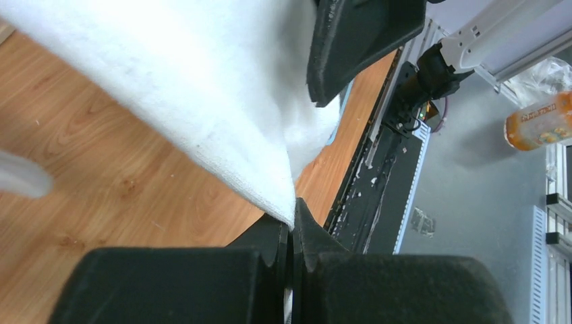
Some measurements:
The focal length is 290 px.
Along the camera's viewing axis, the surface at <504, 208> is 658 mm out.
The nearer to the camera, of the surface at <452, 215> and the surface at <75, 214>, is the surface at <75, 214>.
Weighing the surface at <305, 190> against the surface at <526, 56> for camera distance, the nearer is the surface at <305, 190>.
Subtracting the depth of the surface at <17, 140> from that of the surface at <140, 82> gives -259 mm.
